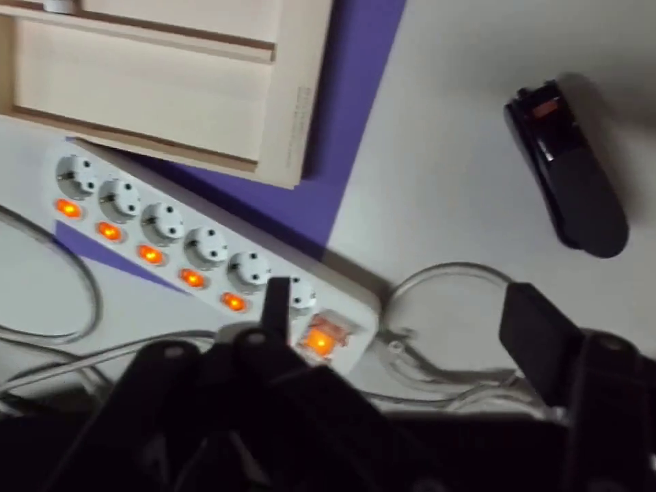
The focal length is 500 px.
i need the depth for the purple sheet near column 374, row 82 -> 15.6 inches
